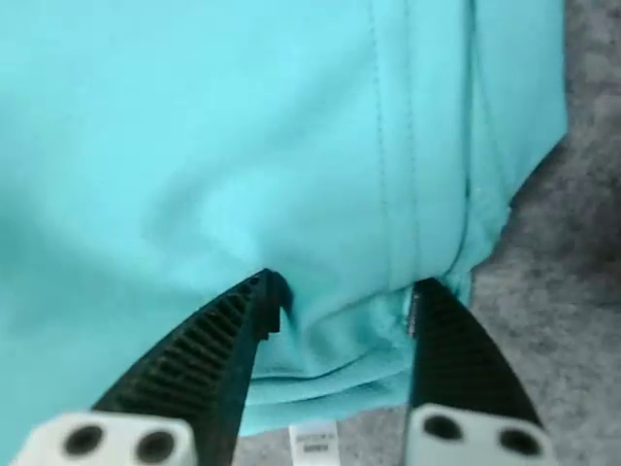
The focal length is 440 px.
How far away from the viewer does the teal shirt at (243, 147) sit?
Roughly 11.6 centimeters from the viewpoint.

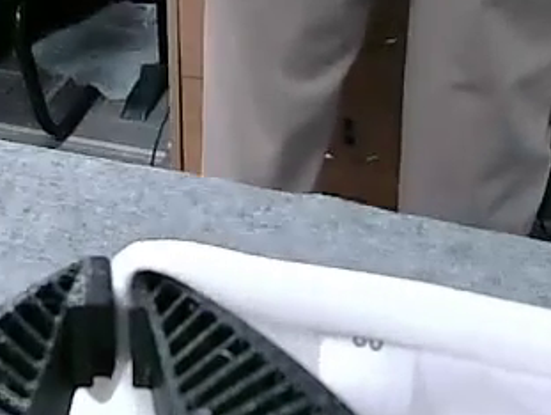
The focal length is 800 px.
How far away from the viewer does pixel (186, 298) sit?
Roughly 11.5 centimeters from the viewpoint.

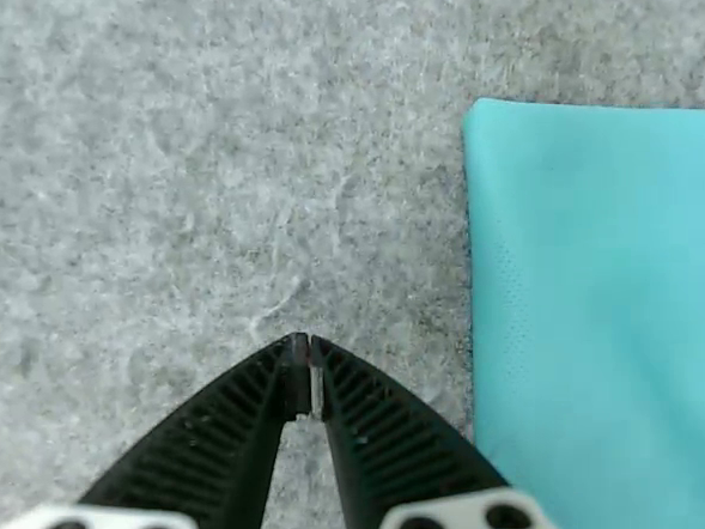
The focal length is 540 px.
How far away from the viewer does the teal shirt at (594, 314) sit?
Roughly 15.1 centimeters from the viewpoint.

